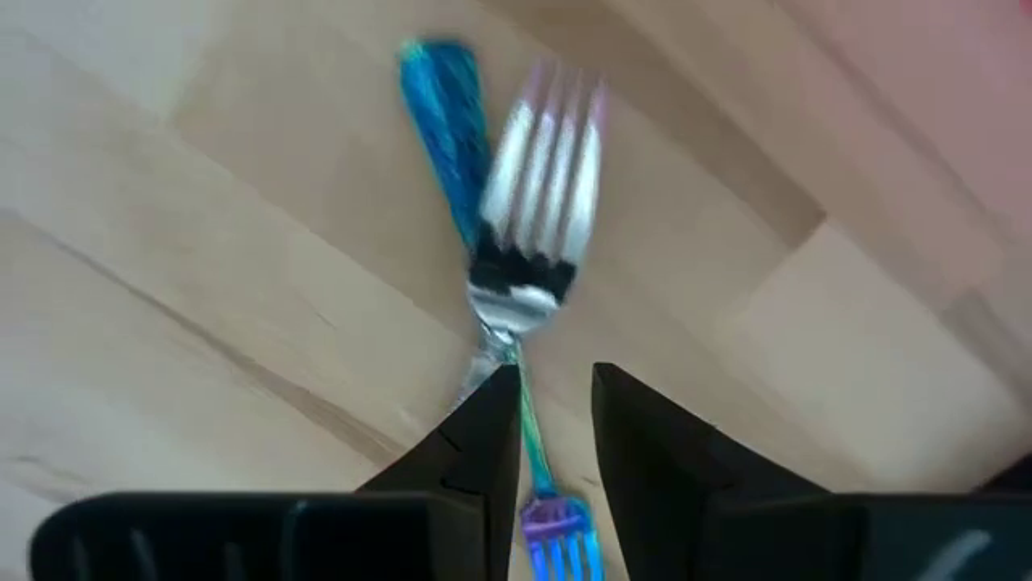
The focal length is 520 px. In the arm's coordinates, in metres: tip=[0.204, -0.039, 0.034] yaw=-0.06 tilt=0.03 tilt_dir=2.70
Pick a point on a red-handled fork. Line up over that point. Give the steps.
Red-handled fork: pixel (531, 175)
Going straight down, the gripper lands at: (554, 311)
Offset right in the image ≈ -0.007 m
Offset up in the image ≈ 0.039 m
Image right, in the arm's axes = (cos(yaw), sin(yaw)) = (cos(-0.06), sin(-0.06)) = (0.998, -0.060)
Image up, in the arm's axes = (-sin(yaw), cos(yaw)) = (0.060, 0.998)
Move = offset right · image right + offset up · image up = -0.007 · (0.998, -0.060) + 0.039 · (0.060, 0.998) = (-0.005, 0.039) m
Goal = tip + move = (0.204, -0.039) + (-0.005, 0.039) = (0.199, 0.000) m
Length of the move = √((-0.005)² + 0.039²) = 0.039 m
Lined up before the move (within 0.02 m)? 0.039 ≥ 0.02, so no
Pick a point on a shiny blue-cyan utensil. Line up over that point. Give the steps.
Shiny blue-cyan utensil: pixel (449, 104)
Going straight down, the gripper lands at: (554, 311)
Offset right in the image ≈ -0.027 m
Offset up in the image ≈ 0.054 m
Image right, in the arm's axes = (cos(yaw), sin(yaw)) = (cos(-0.06), sin(-0.06)) = (0.998, -0.060)
Image up, in the arm's axes = (-sin(yaw), cos(yaw)) = (0.060, 0.998)
Move = offset right · image right + offset up · image up = -0.027 · (0.998, -0.060) + 0.054 · (0.060, 0.998) = (-0.024, 0.056) m
Goal = tip + move = (0.204, -0.039) + (-0.024, 0.056) = (0.180, 0.017) m
Length of the move = √((-0.024)² + 0.056²) = 0.061 m
Lined up before the move (within 0.02 m)? 0.061 ≥ 0.02, so no
